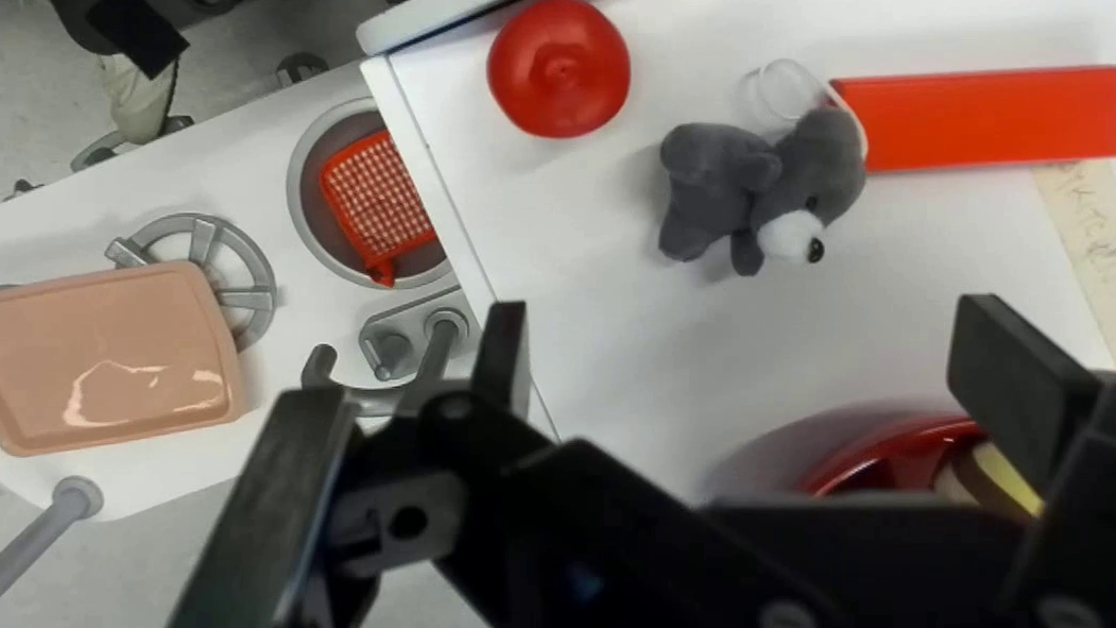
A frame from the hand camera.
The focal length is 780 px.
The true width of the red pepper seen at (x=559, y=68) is 3.8 cm.
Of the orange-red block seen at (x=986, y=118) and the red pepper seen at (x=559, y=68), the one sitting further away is the orange-red block.
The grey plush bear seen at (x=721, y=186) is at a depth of 23.6 cm.
